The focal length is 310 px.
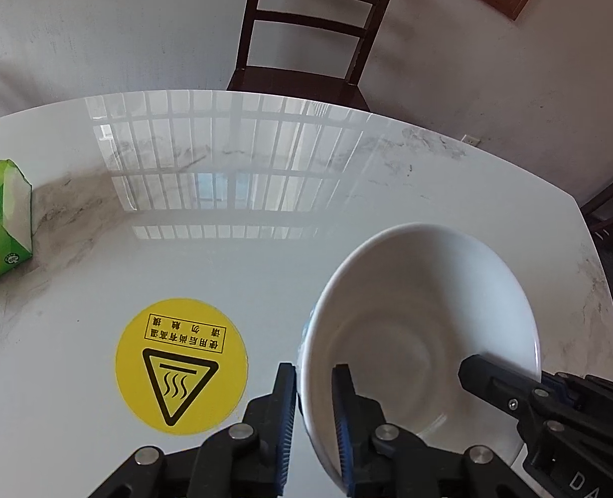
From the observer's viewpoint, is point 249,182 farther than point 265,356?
Yes

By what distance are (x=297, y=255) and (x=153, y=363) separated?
14.2 cm

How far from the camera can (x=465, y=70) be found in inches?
32.81

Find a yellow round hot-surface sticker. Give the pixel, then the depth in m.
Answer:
(180,364), 0.191 m

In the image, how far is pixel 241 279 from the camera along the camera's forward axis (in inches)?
9.18

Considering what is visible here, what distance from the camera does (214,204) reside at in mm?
263

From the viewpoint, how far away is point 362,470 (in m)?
0.061

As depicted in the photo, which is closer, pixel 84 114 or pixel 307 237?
pixel 307 237

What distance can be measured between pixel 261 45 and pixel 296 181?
2.404 feet

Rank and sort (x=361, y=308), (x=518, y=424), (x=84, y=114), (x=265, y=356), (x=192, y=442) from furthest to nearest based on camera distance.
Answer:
(x=84, y=114)
(x=265, y=356)
(x=192, y=442)
(x=361, y=308)
(x=518, y=424)

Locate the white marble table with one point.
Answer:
[228, 223]

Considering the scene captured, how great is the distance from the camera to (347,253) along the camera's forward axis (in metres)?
0.267

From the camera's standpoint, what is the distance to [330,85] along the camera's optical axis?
2.557 ft

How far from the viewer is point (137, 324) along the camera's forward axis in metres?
0.198

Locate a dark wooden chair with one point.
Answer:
(312, 28)

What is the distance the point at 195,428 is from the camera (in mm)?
171

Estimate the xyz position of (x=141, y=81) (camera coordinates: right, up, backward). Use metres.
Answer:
(-0.528, 0.561, -0.790)

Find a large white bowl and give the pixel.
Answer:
(424, 344)

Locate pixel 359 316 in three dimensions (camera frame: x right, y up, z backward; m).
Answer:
(0.025, -0.032, -0.141)

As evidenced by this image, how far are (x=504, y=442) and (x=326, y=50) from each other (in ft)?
3.234

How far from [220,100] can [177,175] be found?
13.7cm
